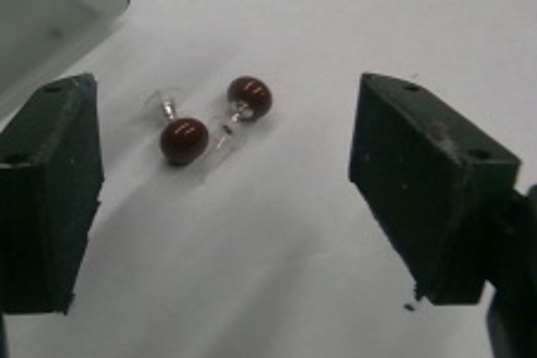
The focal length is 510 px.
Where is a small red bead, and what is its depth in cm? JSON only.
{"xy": [185, 131], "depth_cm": 11.6}
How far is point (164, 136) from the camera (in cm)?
11.6
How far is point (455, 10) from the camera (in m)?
0.157
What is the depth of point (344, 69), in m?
0.140
